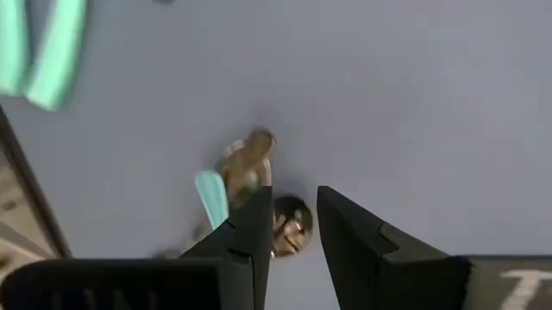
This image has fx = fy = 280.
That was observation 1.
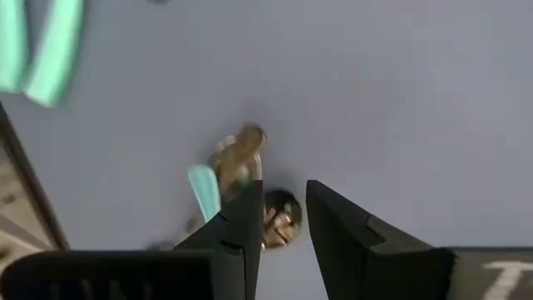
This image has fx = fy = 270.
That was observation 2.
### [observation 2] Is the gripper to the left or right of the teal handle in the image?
Right.

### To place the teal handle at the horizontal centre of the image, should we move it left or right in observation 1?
Right.

